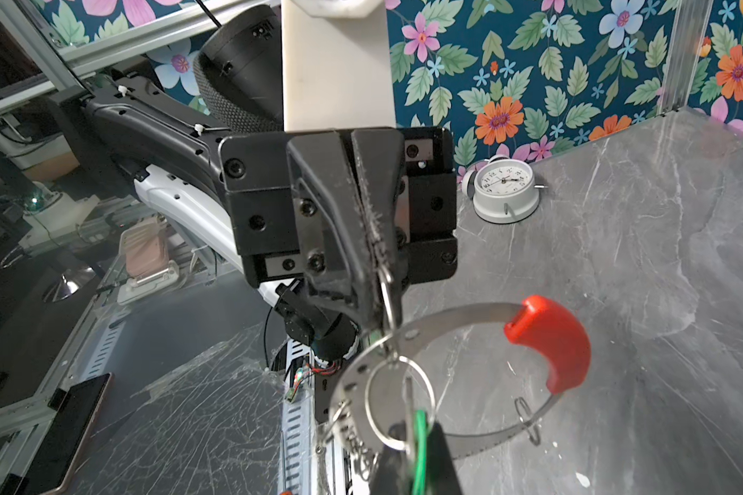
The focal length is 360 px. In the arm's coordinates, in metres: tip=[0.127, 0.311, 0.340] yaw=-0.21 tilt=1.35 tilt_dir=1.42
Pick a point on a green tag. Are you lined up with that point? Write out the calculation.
Green tag: pixel (420, 427)
Going straight down, the gripper lands at: (408, 441)
Offset right in the picture ≈ 0.006 m
Offset up in the picture ≈ -0.002 m
Picture right, in the arm's axes = (cos(yaw), sin(yaw)) = (cos(-0.21), sin(-0.21)) = (0.978, -0.208)
Picture up, in the arm's axes = (-sin(yaw), cos(yaw)) = (0.208, 0.978)
Move = offset right * picture right + offset up * picture up = 0.006 * (0.978, -0.208) + (-0.002) * (0.208, 0.978) = (0.005, -0.003) m
Goal = tip + move = (0.127, 0.311) + (0.005, -0.003) = (0.132, 0.308) m
Length of the move = sqrt(0.005^2 + (-0.003)^2) = 0.006 m
Lined up (within 0.02 m)? 0.006 < 0.02, so yes
